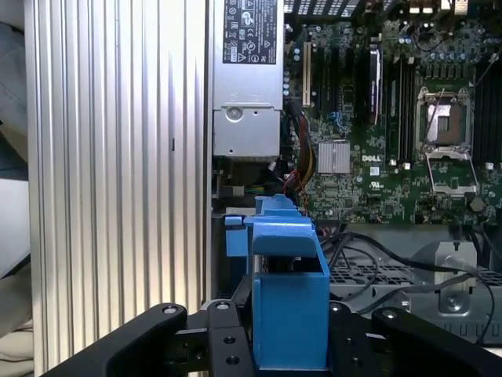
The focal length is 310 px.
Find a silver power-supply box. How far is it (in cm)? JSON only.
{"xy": [248, 25], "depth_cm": 28.8}
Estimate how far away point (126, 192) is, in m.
0.454
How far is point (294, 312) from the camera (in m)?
0.098
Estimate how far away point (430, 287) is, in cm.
32.7
